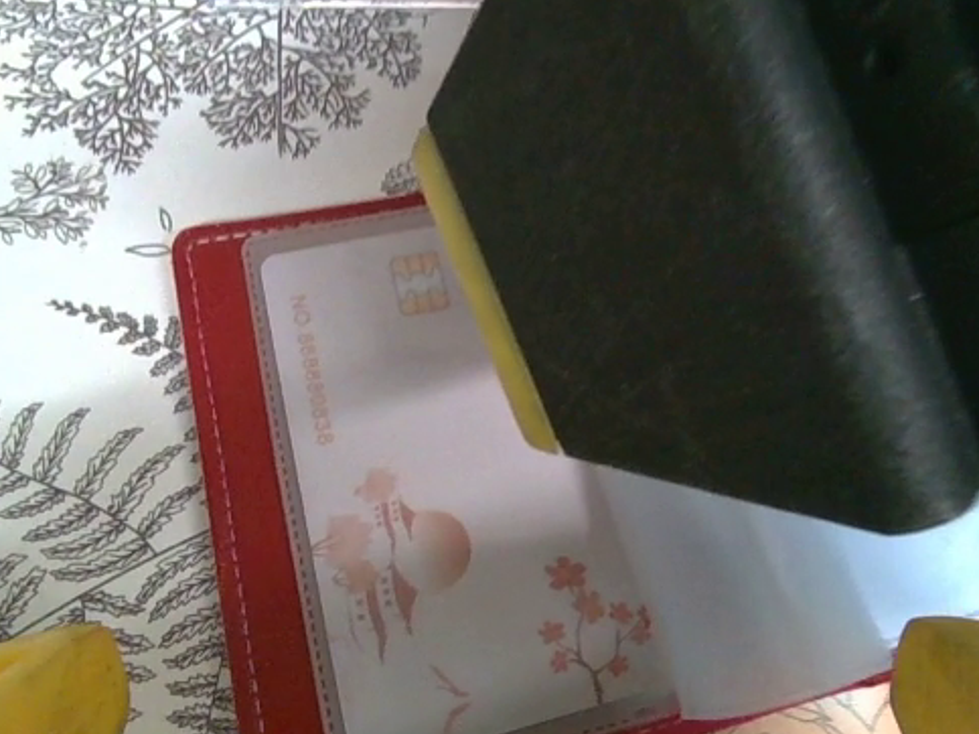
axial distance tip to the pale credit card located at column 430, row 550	38 millimetres
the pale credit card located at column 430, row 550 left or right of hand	left
